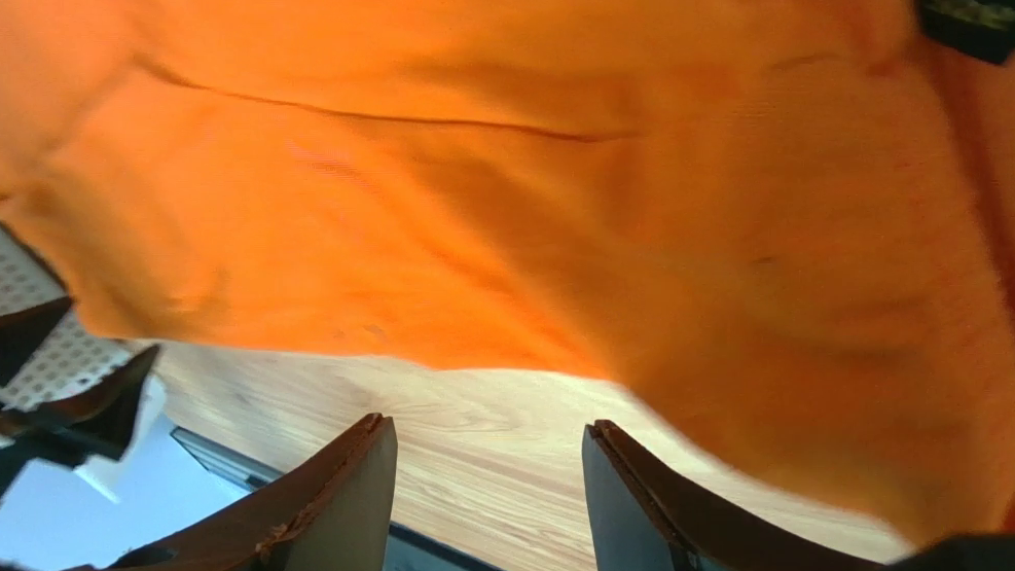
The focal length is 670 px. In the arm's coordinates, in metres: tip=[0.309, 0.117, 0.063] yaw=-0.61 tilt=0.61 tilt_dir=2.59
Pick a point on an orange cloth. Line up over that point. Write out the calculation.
Orange cloth: at (534, 213)
Spot straight below the gripper: (591, 295)
Gap right in the image ≈ -0.019 m
Gap up in the image ≈ 0.017 m
Image right, in the arm's axes = (cos(yaw), sin(yaw)) = (cos(-0.61), sin(-0.61)) = (0.820, -0.573)
Image up, in the arm's axes = (-sin(yaw), cos(yaw)) = (0.573, 0.820)
Move = gap right × image right + gap up × image up = -0.019 × (0.820, -0.573) + 0.017 × (0.573, 0.820) = (-0.006, 0.025) m
New position = tip + move = (0.309, 0.117) + (-0.006, 0.025) = (0.303, 0.142) m
Distance to move = √((-0.006)² + 0.025²) = 0.026 m
Lined up already (within 0.02 m)? 0.026 ≥ 0.02, so no
